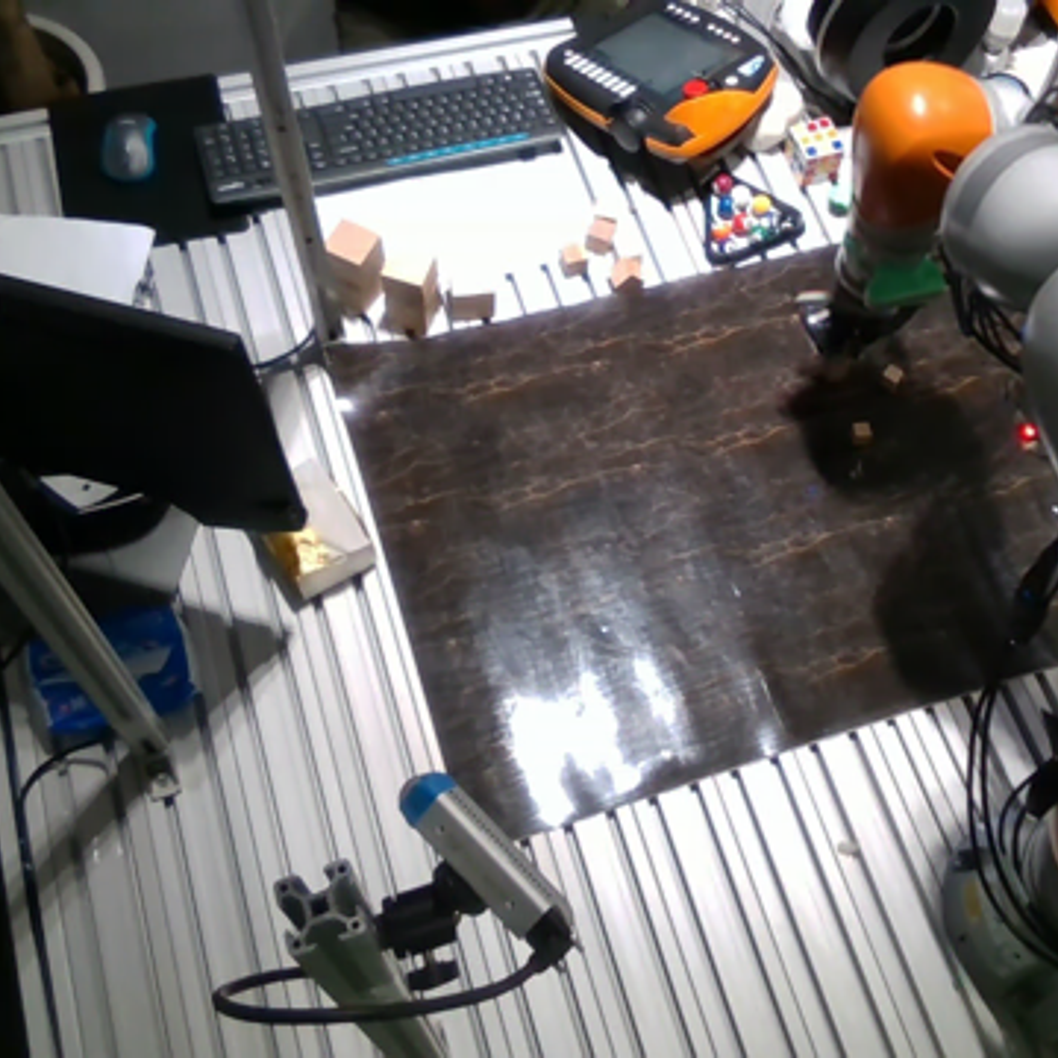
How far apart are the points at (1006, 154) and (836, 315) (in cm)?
43.2
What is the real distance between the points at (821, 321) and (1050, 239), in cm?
48.9
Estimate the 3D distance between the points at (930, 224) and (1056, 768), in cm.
52.5
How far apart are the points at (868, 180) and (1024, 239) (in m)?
0.257
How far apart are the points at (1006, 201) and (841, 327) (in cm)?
48.8
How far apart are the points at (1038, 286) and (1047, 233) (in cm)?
4.2
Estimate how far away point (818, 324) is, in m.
1.449
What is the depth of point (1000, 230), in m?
1.004
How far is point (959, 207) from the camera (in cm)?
104.9
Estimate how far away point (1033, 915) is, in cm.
116.2
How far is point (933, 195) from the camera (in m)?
1.189
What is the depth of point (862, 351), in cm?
153.9
